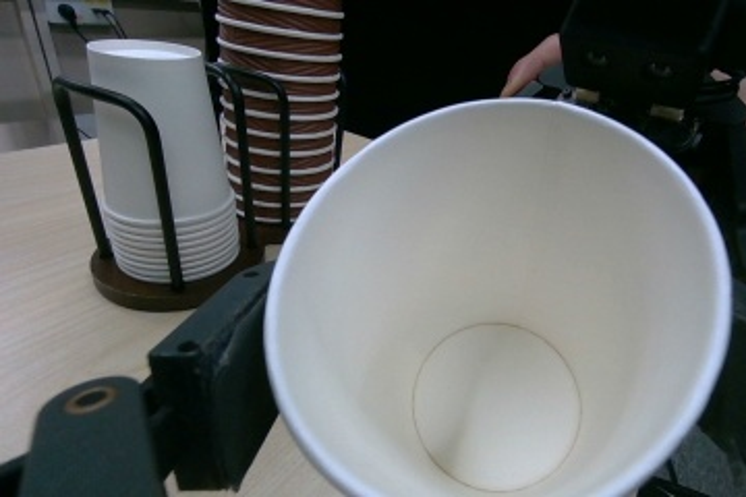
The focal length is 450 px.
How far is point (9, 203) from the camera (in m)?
0.360
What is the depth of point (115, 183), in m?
0.255
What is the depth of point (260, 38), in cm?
29.6
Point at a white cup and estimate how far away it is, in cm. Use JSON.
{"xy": [498, 307], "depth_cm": 12.2}
